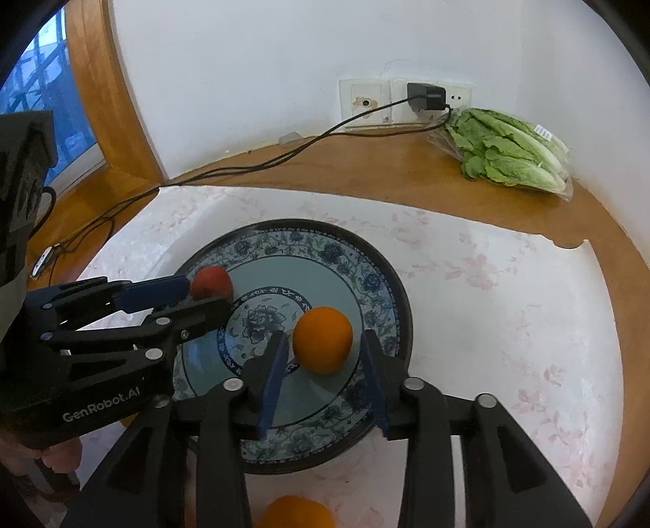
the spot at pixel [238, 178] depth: 31.8 cm
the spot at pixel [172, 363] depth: 8.2 cm
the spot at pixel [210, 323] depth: 12.8 cm
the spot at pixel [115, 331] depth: 7.5 cm
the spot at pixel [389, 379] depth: 8.2 cm
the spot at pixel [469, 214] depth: 21.8 cm
